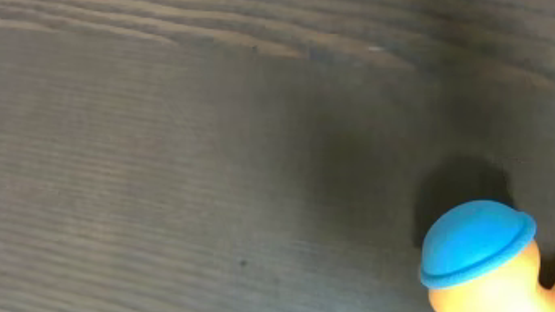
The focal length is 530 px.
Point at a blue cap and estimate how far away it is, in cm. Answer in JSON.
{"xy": [481, 231], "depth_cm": 21.4}
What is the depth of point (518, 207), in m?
0.262
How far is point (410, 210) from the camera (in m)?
0.269
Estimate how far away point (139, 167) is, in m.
0.291
